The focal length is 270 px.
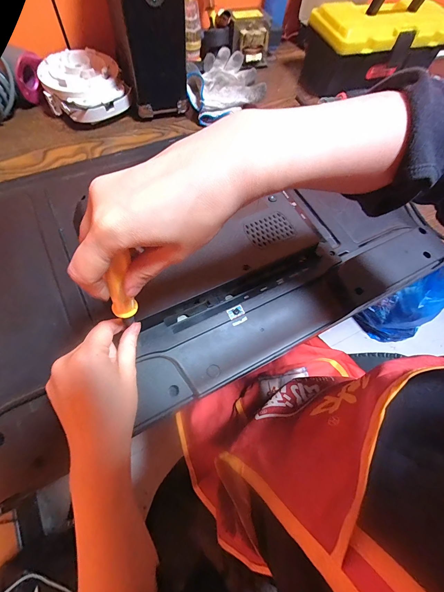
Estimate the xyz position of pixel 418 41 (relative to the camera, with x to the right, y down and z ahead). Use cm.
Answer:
(38.7, -50.0, 53.4)

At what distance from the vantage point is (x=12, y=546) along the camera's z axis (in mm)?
652

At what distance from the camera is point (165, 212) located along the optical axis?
142 millimetres

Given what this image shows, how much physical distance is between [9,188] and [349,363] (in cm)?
66.0

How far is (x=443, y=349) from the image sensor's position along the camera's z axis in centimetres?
111.4

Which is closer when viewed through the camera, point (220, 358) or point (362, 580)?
point (362, 580)

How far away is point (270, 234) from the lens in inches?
13.68

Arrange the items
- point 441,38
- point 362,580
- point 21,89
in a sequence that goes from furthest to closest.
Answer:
1. point 441,38
2. point 21,89
3. point 362,580

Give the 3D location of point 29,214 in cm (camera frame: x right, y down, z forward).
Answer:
(-25.4, -10.7, 35.9)

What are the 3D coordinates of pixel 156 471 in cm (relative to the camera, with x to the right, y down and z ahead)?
(-21.8, 57.9, 89.8)

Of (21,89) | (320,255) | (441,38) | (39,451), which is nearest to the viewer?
(39,451)

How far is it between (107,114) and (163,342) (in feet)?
1.46

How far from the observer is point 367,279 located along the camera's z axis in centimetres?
34.0

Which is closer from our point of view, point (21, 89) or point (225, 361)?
point (225, 361)

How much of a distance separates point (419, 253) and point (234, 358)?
0.937ft

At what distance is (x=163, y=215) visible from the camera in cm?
14.2

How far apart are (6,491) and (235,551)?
0.32 metres

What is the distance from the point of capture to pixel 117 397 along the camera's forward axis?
0.21 metres

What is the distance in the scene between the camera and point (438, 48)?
22.09 inches

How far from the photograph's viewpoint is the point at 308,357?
57.8cm

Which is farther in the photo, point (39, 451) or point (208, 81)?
point (208, 81)

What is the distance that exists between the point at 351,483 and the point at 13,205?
0.48 meters

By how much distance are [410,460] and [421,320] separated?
104.7cm
